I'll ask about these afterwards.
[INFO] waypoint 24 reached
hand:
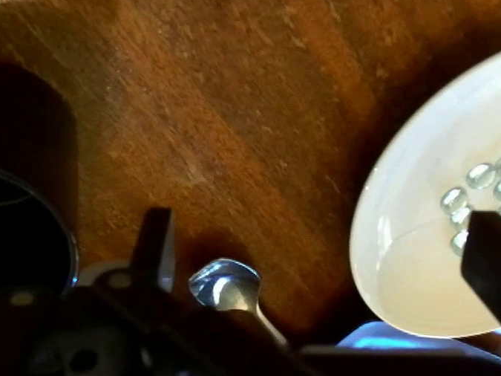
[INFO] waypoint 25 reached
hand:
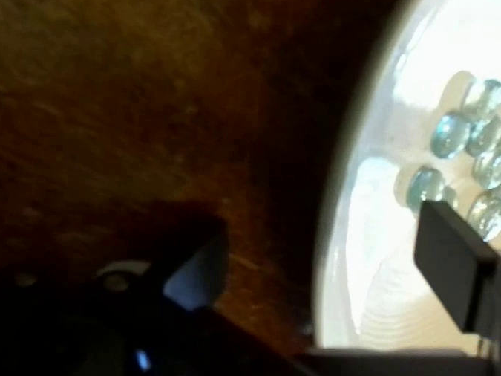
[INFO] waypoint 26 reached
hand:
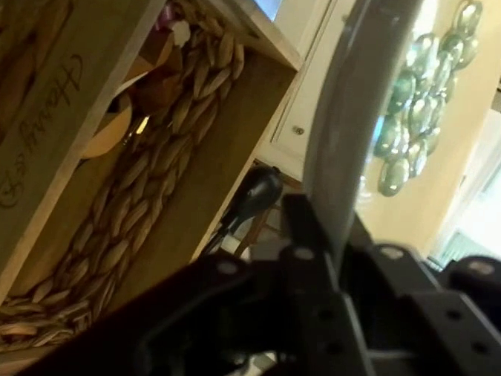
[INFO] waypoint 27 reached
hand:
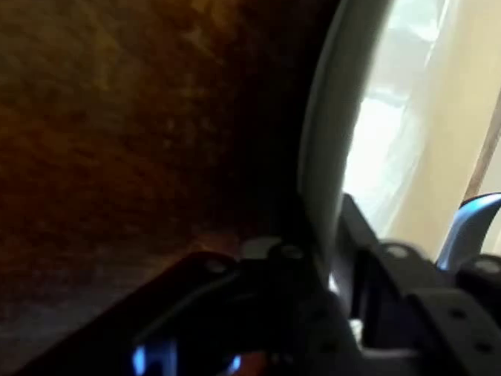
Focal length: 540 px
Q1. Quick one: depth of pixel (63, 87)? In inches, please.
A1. Depth: 4 inches.

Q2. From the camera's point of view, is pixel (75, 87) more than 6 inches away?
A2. Nope.

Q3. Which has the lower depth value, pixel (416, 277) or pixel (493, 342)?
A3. Pixel (493, 342).

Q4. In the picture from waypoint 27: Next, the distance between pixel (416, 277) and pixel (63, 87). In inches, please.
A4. Just about 3 inches.

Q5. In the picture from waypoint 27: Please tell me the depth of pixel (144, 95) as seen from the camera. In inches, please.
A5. The camera is 5 inches from pixel (144, 95).

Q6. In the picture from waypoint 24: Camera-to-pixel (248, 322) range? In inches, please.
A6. I'd estimate 14 inches.

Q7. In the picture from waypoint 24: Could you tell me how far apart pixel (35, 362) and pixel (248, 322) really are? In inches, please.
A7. Approximately 11 inches.

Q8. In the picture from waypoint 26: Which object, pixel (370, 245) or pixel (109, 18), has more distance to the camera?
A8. pixel (109, 18)

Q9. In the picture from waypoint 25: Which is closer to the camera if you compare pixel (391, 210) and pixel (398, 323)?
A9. It looks like pixel (391, 210) is nearer.

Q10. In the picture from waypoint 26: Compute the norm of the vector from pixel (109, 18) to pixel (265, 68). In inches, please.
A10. Roughly 7 inches.

